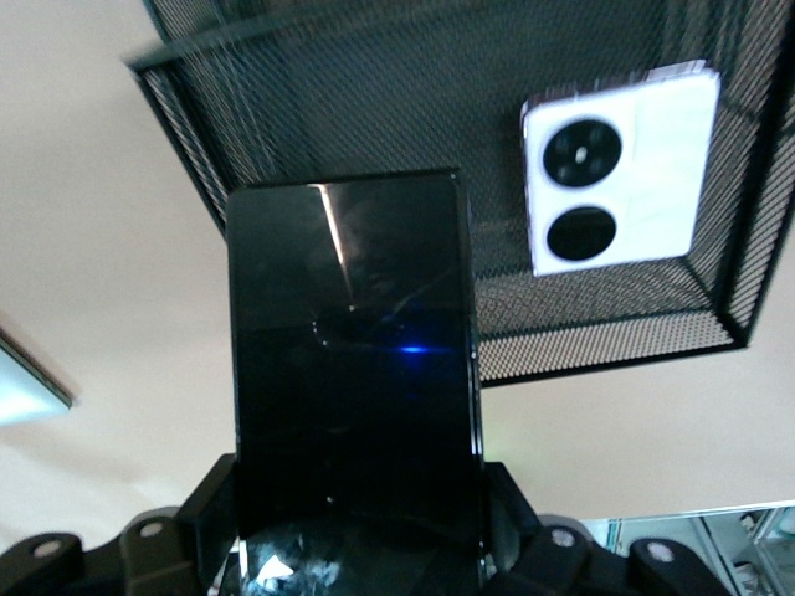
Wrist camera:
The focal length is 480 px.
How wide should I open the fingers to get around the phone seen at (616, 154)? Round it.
8 centimetres
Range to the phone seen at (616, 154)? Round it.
20 centimetres
